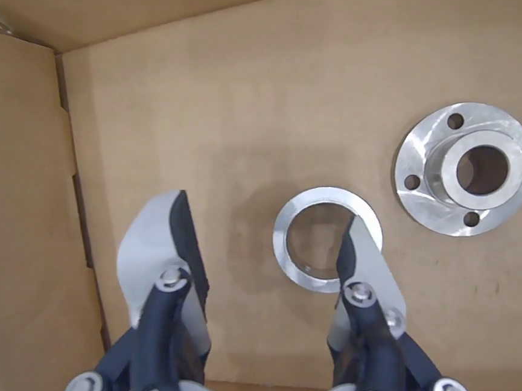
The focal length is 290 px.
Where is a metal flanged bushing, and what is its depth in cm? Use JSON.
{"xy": [459, 152], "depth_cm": 10.4}
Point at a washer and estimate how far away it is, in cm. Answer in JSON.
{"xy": [306, 198], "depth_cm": 12.8}
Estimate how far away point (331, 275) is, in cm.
13.5
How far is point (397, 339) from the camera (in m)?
0.082
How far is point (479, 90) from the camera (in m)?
0.118
